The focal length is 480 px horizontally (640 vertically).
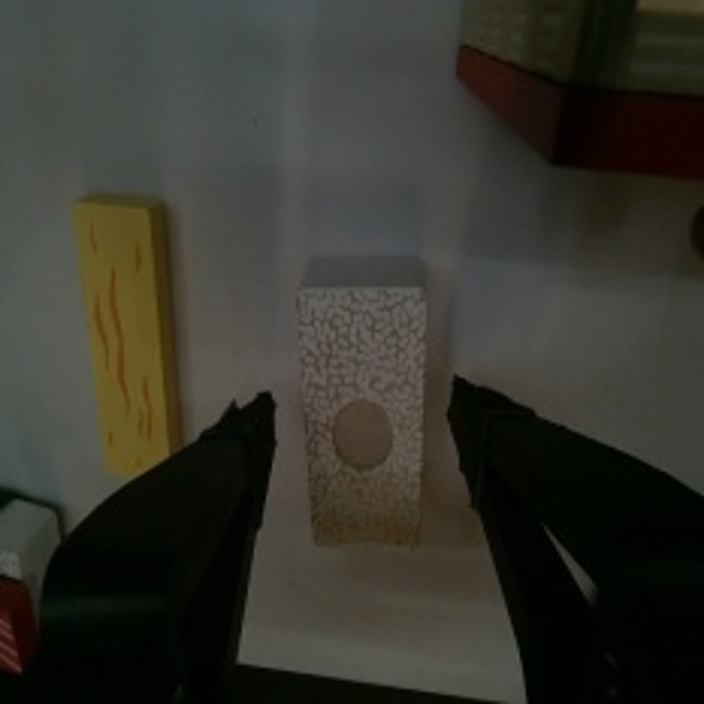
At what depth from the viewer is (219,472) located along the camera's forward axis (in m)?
0.096

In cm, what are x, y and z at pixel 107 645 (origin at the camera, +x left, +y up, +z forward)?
(3.7, -3.3, 6.9)

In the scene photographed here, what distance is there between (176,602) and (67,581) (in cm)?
1.6

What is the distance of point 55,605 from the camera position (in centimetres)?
6.9

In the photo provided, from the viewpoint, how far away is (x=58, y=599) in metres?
0.069

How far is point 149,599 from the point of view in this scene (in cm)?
6.9

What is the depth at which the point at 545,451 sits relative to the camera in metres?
0.098

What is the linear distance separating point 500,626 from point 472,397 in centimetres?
10.5

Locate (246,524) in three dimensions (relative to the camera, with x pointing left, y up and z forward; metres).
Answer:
(0.027, -0.032, 0.118)

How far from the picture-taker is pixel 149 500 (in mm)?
86

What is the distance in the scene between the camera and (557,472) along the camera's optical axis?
0.299ft

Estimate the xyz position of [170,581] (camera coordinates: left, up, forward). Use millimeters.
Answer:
(27, -26, 71)

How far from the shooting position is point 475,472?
0.129 metres

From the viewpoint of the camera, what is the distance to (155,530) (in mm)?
78
